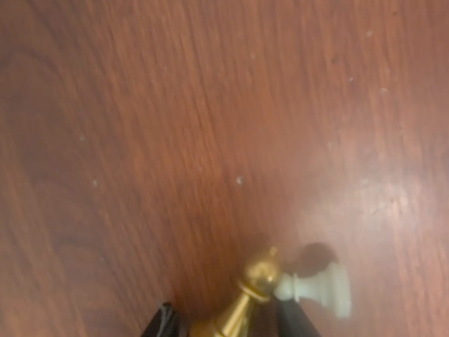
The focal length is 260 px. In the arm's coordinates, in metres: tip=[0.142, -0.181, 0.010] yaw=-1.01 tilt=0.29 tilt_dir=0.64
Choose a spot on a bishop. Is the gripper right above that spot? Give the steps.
Bishop: pixel (234, 333)
Going straight down, the gripper lands at: (231, 305)
Gap right in the image ≈ 0.000 m
Gap up in the image ≈ -0.005 m
Image right, in the arm's axes = (cos(yaw), sin(yaw)) = (cos(-1.01), sin(-1.01)) = (0.532, -0.847)
Image up, in the arm's axes = (-sin(yaw), cos(yaw)) = (0.847, 0.532)
Move = gap right × image right + gap up × image up = 0.000 × (0.532, -0.847) + (-0.005) × (0.847, 0.532) = (-0.004, -0.003) m
New position = tip + move = (0.142, -0.181) + (-0.004, -0.003) = (0.138, -0.184) m
Length of the move = √((-0.004)² + (-0.003)²) = 0.005 m
Lined up (within 0.02 m)? 0.005 < 0.02, so yes
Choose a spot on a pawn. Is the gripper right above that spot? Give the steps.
Pawn: pixel (315, 290)
Going straight down, the gripper lands at: (231, 305)
Gap right in the image ≈ 0.032 m
Gap up in the image ≈ 0.001 m
Image right, in the arm's axes = (cos(yaw), sin(yaw)) = (cos(-1.01), sin(-1.01)) = (0.532, -0.847)
Image up, in the arm's axes = (-sin(yaw), cos(yaw)) = (0.847, 0.532)
Move = gap right × image right + gap up × image up = 0.032 × (0.532, -0.847) + 0.001 × (0.847, 0.532) = (0.018, -0.027) m
New position = tip + move = (0.142, -0.181) + (0.018, -0.027) = (0.160, -0.208) m
Length of the move = √(0.018² + (-0.027)²) = 0.032 m
Lined up (within 0.02 m)? 0.032 ≥ 0.02, so no
